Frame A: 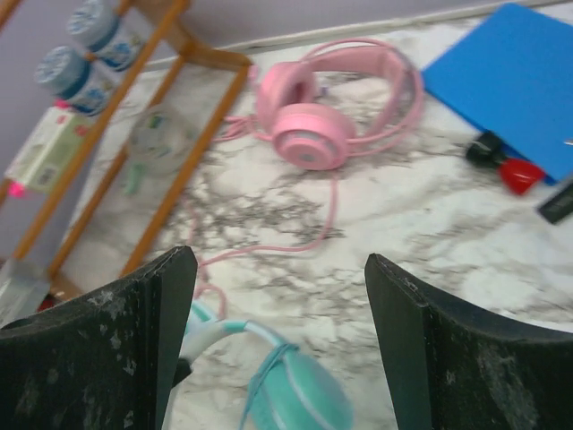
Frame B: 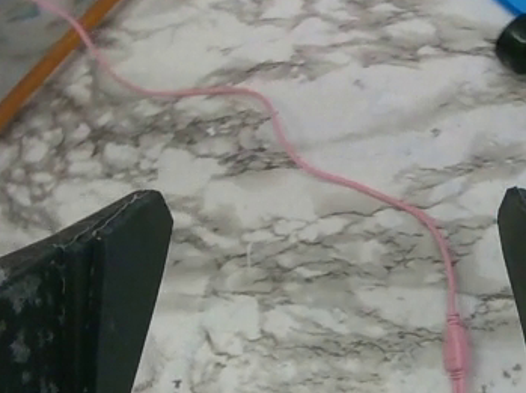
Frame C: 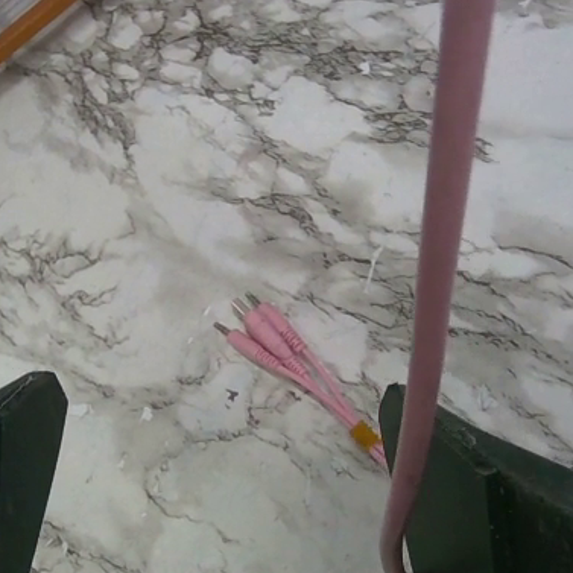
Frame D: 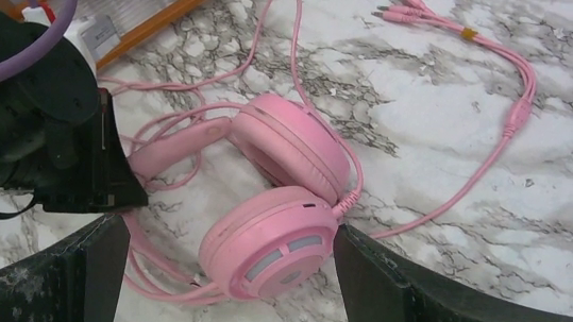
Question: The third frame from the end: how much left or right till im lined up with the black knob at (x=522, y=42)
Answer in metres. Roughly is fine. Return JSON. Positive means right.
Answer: {"right_m": 0.13}

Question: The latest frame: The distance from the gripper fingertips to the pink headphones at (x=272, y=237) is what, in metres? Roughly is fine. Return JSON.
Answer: {"estimate_m": 0.13}

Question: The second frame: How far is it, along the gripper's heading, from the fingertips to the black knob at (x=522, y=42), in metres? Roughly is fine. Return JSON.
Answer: {"estimate_m": 0.23}

